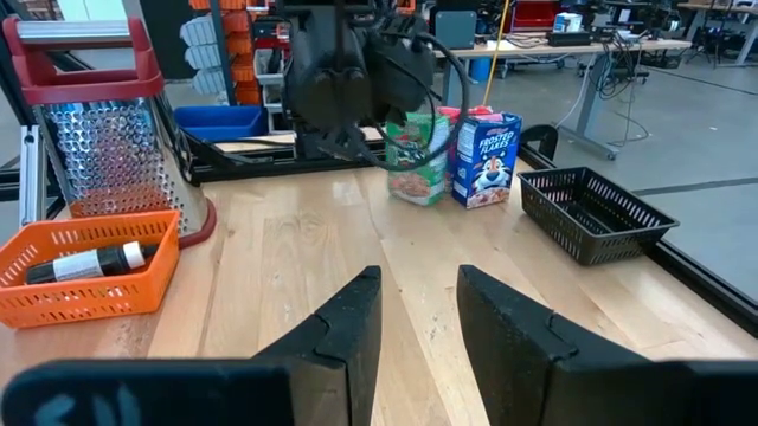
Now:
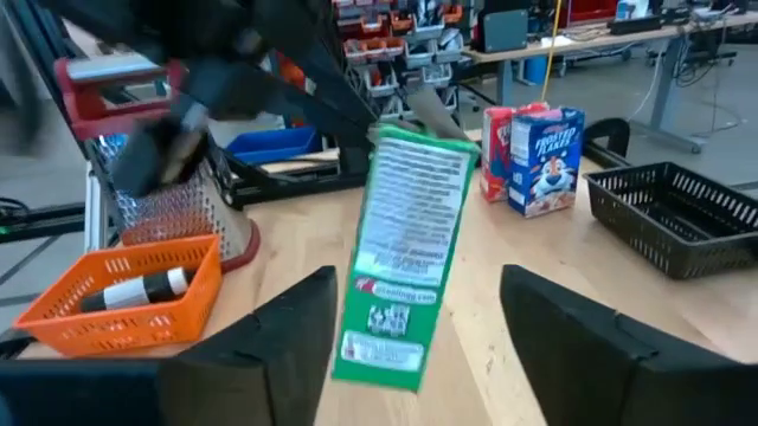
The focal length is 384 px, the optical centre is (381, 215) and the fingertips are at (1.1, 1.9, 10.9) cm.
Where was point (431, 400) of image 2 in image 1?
[385, 359]
